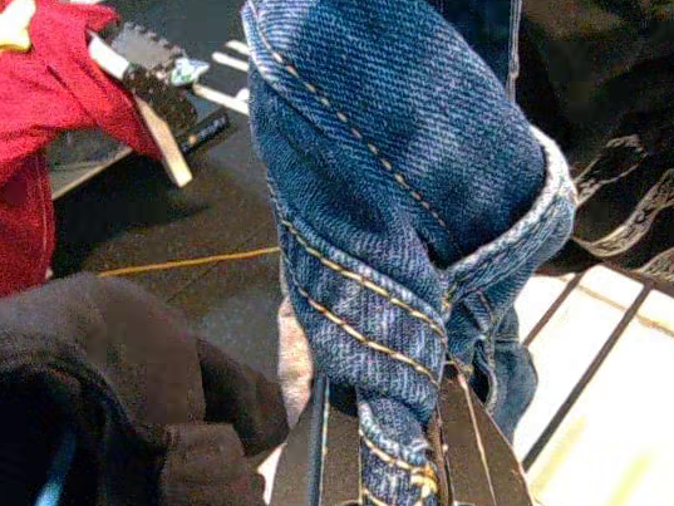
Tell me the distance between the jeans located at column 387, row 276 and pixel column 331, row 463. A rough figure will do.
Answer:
3 cm
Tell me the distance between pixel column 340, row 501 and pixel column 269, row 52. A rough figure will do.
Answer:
6 cm
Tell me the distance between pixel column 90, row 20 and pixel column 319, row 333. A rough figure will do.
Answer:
131 cm
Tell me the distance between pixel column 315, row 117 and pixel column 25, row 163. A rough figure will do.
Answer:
112 cm
